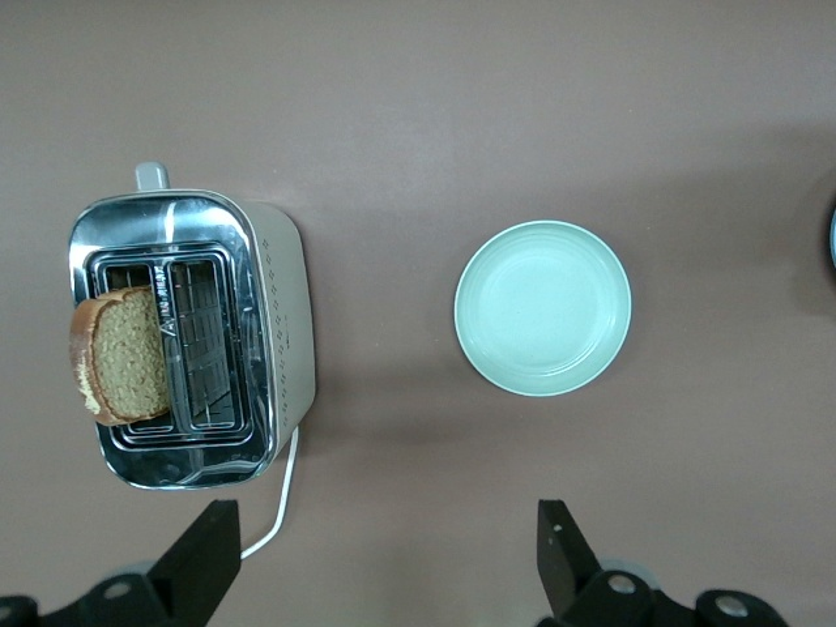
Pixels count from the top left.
Prompt: How wide must the gripper open to fit around the bread slice at (118, 358) (inches)?
Response: Roughly 2.9 in.

Prompt: Could you tell me whether the blue plate at (544, 290) would fit into a gap 4 in wide?
Response: Nope.

Prompt: What's the distance between the toaster at (218, 260) and the bread slice at (118, 358) (inches)?
Response: Roughly 4.2 in.

